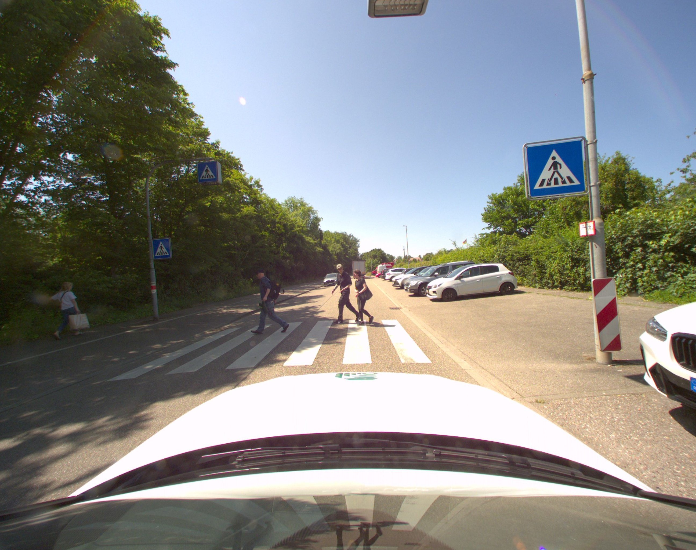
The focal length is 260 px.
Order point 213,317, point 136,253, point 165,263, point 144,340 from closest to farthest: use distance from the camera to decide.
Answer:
point 144,340, point 213,317, point 136,253, point 165,263

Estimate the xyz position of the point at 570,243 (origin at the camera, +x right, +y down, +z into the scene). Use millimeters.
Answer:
(8467, -1151, 10141)

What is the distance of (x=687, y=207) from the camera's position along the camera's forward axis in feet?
22.8

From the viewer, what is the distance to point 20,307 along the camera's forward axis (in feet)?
27.7

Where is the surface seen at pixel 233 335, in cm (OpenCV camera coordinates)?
(-331, 171, 723)

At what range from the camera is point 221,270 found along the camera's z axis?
20.4 meters

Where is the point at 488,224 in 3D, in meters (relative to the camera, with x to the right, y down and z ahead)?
(14.62, -5.17, 28.05)

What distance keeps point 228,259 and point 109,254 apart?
49.5 ft

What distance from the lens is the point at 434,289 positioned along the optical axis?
11587mm

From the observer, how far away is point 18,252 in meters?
7.90

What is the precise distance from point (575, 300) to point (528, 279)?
16.4 feet

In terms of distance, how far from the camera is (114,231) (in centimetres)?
1097

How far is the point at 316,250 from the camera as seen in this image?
52.6 meters

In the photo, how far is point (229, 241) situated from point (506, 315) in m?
19.9

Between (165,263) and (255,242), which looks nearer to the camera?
(165,263)

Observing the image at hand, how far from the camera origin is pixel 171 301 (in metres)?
13.9

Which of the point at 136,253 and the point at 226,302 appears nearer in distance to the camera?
the point at 136,253

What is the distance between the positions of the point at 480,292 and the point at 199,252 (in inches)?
636

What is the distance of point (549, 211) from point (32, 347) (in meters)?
25.3

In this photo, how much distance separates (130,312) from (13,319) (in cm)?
299

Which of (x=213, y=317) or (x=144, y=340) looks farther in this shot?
(x=213, y=317)

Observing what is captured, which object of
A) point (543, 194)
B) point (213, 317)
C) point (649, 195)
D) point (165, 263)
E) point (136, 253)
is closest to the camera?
point (543, 194)

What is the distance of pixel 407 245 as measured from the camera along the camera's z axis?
42522mm
